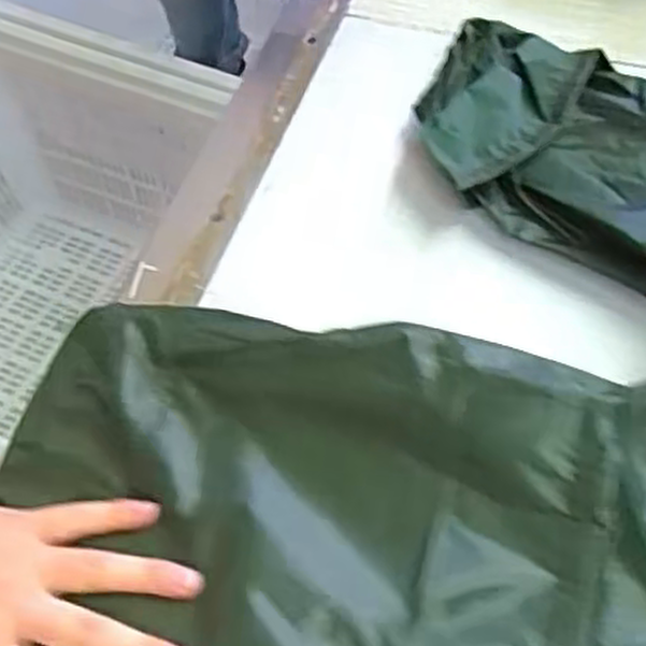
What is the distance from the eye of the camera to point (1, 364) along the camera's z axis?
144.6 centimetres

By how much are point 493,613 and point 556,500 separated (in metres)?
0.058

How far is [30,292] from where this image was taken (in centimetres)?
150.8

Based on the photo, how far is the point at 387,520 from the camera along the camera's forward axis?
1.417ft

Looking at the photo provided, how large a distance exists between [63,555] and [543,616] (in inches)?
8.63

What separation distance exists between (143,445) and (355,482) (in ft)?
0.350

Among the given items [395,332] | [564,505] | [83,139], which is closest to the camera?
[564,505]

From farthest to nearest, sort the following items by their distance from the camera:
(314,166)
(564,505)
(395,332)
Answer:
1. (314,166)
2. (395,332)
3. (564,505)

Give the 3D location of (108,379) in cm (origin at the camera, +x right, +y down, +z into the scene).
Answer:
(-11.0, 2.8, 45.5)

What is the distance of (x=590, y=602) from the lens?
0.378 meters

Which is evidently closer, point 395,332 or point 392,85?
point 395,332

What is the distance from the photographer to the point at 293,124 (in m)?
0.573

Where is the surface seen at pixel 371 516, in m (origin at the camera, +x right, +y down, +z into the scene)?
(0.025, 0.097, 0.435)

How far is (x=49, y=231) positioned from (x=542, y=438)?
4.303ft

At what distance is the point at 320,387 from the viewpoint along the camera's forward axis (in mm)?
436

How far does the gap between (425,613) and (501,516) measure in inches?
2.27

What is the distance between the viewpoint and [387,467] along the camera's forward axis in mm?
432

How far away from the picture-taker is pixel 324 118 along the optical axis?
575 millimetres

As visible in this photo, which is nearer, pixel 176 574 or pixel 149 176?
pixel 176 574

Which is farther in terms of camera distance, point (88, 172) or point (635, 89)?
point (88, 172)

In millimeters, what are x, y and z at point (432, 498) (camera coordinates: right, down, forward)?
(55, 86, 421)

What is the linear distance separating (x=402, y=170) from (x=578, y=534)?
261 millimetres

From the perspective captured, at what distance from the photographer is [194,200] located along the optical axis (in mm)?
548
